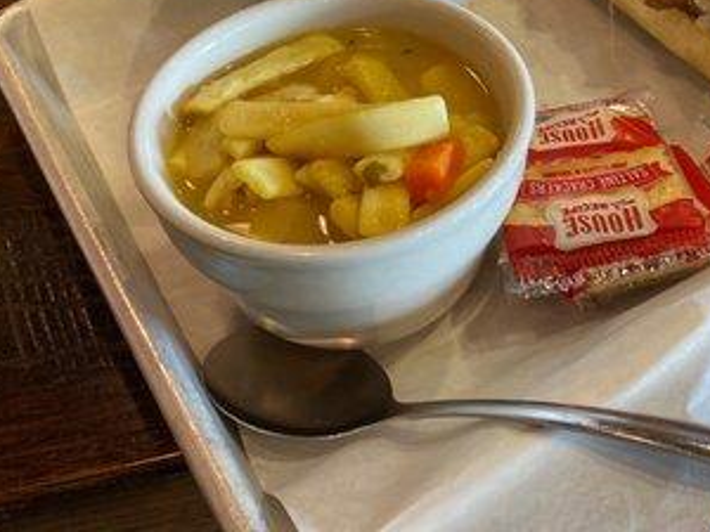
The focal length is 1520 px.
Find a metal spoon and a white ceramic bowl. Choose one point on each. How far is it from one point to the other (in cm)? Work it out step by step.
Metal spoon: pixel (370, 398), depth: about 40.6 cm
White ceramic bowl: pixel (353, 268), depth: about 38.5 cm
Difference in the image plane: about 3.8 cm
Depth difference = 40.6 - 38.5 = 2.1 cm
Distance = sqrt(difference in the image plane^2 + depth difference^2) = sqrt(3.8^2 + 2.1^2) = 4.3 cm
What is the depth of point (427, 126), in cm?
41.2
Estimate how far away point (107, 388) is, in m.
0.413
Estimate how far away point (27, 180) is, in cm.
47.4
